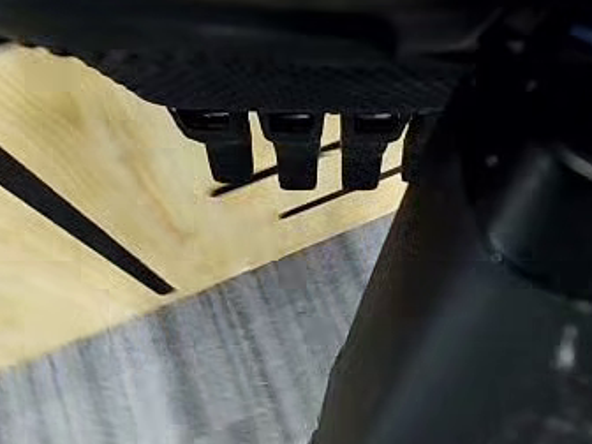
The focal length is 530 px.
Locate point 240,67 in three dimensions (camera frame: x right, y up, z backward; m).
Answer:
(-0.007, 0.019, -0.070)

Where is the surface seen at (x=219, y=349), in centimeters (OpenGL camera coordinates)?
(-9.2, -15.7, -65.2)

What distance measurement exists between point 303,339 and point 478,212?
0.61m

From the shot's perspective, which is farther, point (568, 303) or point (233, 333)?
point (233, 333)

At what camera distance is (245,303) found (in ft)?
2.18

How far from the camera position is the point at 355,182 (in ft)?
0.56

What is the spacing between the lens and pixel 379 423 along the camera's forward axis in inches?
2.70

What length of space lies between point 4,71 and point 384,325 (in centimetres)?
20.3

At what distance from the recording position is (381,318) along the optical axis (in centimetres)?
6.7

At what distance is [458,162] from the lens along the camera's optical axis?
56 mm

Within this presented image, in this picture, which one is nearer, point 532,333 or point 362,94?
point 532,333

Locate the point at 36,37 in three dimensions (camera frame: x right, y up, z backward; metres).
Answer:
(-0.030, 0.021, -0.067)

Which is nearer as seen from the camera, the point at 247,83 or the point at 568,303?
the point at 568,303

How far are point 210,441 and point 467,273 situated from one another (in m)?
0.63

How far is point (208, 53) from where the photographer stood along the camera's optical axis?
0.218 ft

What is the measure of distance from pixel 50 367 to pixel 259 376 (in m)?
0.26

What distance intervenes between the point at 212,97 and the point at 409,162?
6.7cm

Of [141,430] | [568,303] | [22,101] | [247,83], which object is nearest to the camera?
[568,303]

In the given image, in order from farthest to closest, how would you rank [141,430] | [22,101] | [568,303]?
[141,430] > [22,101] > [568,303]

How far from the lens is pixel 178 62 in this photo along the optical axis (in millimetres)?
70

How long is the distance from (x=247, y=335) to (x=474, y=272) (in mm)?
619

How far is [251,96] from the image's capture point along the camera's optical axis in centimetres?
8.1

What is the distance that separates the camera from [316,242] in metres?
0.66
